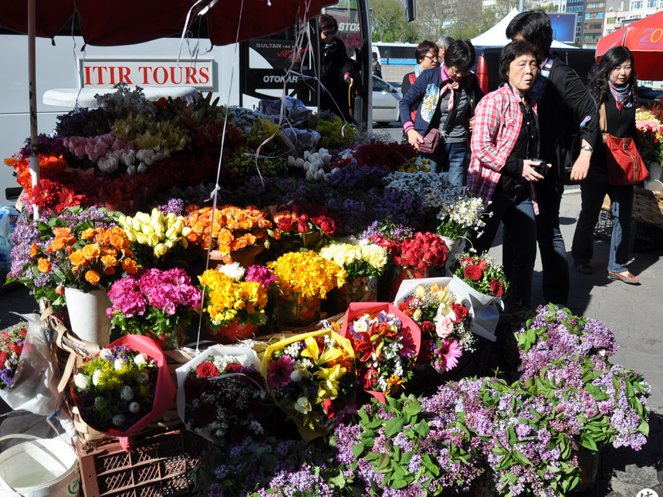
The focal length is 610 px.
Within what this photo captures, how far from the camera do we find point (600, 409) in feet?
8.69

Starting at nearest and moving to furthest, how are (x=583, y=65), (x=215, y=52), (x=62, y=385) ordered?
(x=62, y=385) < (x=215, y=52) < (x=583, y=65)

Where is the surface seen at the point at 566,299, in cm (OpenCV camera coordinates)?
(180, 39, 463)

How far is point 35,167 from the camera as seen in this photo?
315 cm

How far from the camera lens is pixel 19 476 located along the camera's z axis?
267cm

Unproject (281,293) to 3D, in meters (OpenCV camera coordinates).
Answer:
(-0.23, 0.21, 2.85)

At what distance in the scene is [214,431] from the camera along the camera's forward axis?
245 centimetres

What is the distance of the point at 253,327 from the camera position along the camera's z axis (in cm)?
283

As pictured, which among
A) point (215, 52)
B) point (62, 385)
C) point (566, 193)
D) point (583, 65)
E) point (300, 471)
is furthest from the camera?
point (583, 65)

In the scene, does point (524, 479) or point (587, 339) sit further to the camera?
point (587, 339)

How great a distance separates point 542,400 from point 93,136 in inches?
117

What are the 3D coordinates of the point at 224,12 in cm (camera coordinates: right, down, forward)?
(-70, -156, 405)

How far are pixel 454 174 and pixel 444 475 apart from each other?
12.0 feet

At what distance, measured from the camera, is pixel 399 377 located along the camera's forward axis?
2765mm

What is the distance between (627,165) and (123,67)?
5.20 m

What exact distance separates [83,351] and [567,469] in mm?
2117

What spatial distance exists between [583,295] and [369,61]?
4390mm

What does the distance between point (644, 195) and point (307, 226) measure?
4548 millimetres

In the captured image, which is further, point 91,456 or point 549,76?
point 549,76

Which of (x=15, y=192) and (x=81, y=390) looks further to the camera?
(x=15, y=192)

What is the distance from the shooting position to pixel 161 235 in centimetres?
279

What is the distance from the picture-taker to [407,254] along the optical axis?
10.4 ft

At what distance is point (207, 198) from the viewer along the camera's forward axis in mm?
3185
